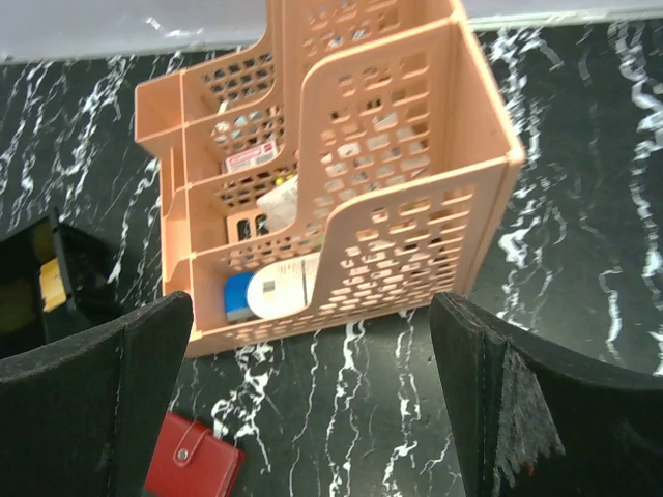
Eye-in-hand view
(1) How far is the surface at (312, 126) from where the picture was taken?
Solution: 9.8 inches
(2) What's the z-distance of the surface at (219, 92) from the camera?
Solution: 20.5 inches
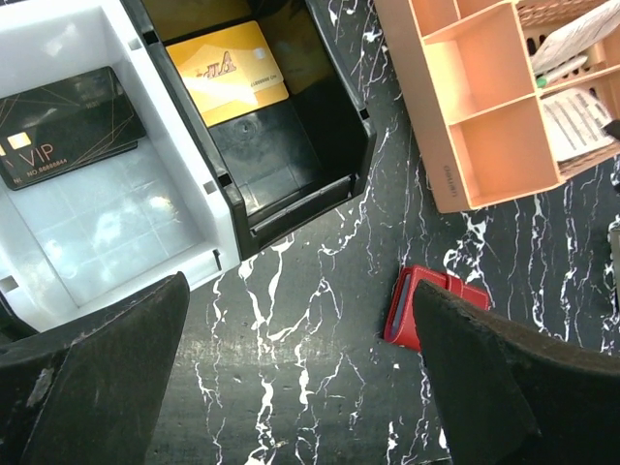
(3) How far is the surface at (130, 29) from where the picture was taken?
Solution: 8.2 inches
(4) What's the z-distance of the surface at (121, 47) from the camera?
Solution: 8.5 inches
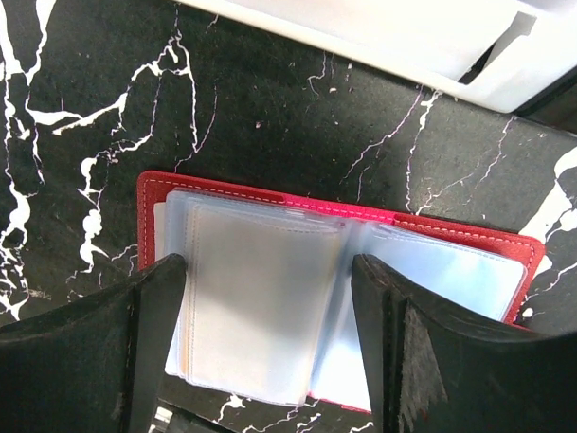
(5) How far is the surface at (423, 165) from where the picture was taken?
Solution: 5.3 inches
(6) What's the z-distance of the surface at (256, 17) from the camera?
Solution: 3.6 inches
